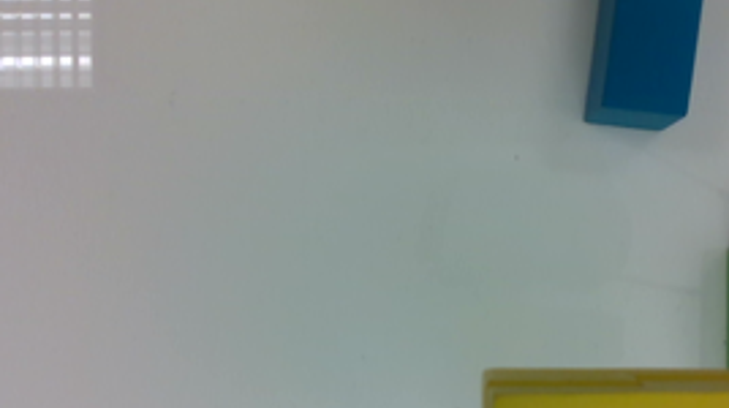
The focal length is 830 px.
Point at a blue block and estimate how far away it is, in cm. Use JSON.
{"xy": [648, 17], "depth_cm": 28.1}
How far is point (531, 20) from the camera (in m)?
0.30
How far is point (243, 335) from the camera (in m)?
0.31
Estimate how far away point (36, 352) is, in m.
0.31
